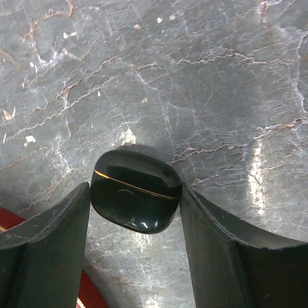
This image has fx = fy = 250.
Which is closest to the camera between the spot at (x=157, y=247) and the black charging case at (x=137, y=201)?
A) the black charging case at (x=137, y=201)
B) the spot at (x=157, y=247)
Answer: A)
Distance of the grey table at (x=224, y=77) from the lens?
A) 14 cm
B) 8 cm
Answer: A)
Estimate the distance between the camera and the spot at (x=185, y=255).
A) 71 cm
B) 16 cm
C) 34 cm
Answer: B)
What's the camera's distance to the spot at (x=79, y=16)?
A) 24 cm
B) 38 cm
C) 9 cm
D) 15 cm
Answer: D)
depth of the spot at (x=171, y=274)
A) 33 cm
B) 23 cm
C) 17 cm
D) 46 cm
Answer: C)
What's the z-distance of the spot at (x=232, y=130) from the camera?
A) 4 cm
B) 8 cm
C) 14 cm
Answer: C)
